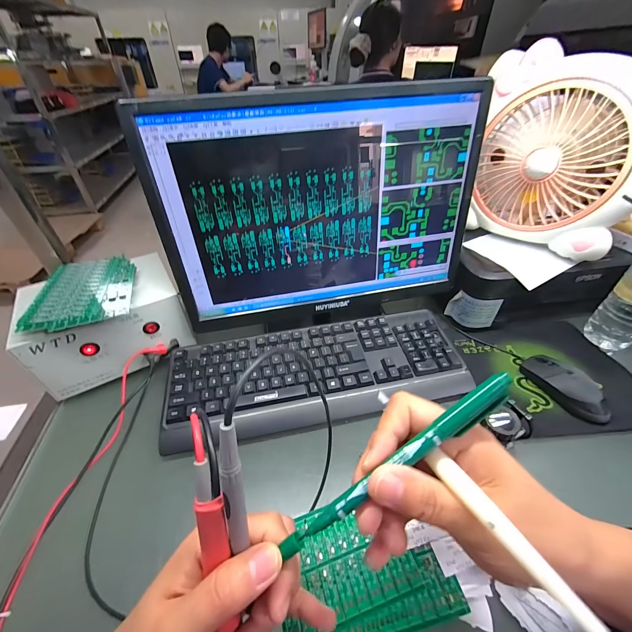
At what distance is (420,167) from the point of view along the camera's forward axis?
16.05 inches

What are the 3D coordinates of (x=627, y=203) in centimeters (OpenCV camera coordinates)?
(41.7, -15.1, 39.9)

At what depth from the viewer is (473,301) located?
0.495 m

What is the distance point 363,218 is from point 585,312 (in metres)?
0.437

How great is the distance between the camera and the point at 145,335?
1.487 ft

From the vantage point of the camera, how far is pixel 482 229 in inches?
21.48

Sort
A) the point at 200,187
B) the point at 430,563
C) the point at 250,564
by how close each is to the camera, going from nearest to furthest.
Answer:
the point at 250,564, the point at 430,563, the point at 200,187

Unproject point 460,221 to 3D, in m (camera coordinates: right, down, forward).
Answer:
(0.223, -0.145, 0.459)

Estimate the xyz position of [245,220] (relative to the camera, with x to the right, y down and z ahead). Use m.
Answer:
(-0.094, -0.126, 0.395)

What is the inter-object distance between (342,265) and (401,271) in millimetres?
342

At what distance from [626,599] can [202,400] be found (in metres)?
0.401

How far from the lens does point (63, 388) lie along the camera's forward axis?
427mm

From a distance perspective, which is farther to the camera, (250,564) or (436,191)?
(436,191)

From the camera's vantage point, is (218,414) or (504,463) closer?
(504,463)

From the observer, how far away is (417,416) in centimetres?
16.7

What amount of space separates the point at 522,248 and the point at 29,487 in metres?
0.809

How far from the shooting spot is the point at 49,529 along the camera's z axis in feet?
1.045

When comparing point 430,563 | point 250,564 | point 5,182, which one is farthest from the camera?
point 5,182

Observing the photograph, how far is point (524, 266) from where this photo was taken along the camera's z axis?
1.739 ft

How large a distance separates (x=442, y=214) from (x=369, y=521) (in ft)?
1.395

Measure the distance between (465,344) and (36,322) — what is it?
0.619 metres

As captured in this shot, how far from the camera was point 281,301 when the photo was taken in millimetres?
464

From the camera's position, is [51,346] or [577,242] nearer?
[51,346]
